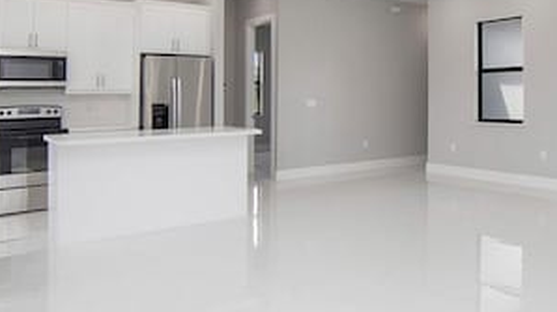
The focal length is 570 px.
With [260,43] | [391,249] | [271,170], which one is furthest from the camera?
[260,43]

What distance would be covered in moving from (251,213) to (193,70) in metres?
2.19

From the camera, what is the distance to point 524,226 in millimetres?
4985

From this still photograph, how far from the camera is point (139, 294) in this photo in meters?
3.49

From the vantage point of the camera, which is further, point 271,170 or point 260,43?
point 260,43

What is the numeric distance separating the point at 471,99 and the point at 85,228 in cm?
556

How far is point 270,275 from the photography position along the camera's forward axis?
3.78 m

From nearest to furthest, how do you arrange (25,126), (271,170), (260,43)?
(25,126)
(271,170)
(260,43)

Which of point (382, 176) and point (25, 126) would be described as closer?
point (25, 126)

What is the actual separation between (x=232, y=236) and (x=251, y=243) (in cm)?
29

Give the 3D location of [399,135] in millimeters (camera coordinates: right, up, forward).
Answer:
(2084, 356, 9564)

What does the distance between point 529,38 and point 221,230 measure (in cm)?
482

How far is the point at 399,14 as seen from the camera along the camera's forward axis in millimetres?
9460

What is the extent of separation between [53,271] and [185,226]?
1.39 metres

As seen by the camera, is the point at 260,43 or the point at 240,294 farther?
the point at 260,43

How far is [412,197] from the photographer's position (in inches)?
261

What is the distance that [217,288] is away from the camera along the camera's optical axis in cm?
354

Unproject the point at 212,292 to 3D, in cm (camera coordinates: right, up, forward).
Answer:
(-38, -80, 348)

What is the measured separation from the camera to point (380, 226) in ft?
16.8

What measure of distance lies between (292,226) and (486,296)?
226 cm

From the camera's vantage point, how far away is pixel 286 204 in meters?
6.34

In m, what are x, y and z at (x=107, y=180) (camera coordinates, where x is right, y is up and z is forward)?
(-1.38, -0.19, 4.87)

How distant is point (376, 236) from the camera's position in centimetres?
478
